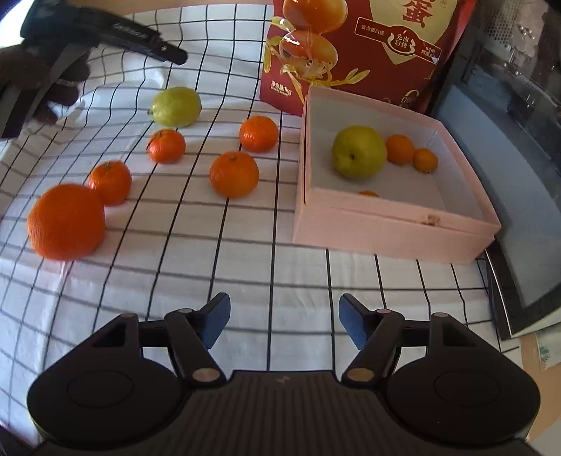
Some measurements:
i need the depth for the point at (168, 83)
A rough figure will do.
Roughly 33 cm.
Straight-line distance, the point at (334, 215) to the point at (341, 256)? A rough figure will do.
I get 5 cm.
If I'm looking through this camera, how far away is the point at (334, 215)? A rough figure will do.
Around 20 cm.
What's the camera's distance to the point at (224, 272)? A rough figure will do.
I'd estimate 21 cm.
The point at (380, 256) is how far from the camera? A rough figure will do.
The camera is 23 cm from the point at (380, 256).
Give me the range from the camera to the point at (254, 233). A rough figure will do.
Looks like 23 cm.
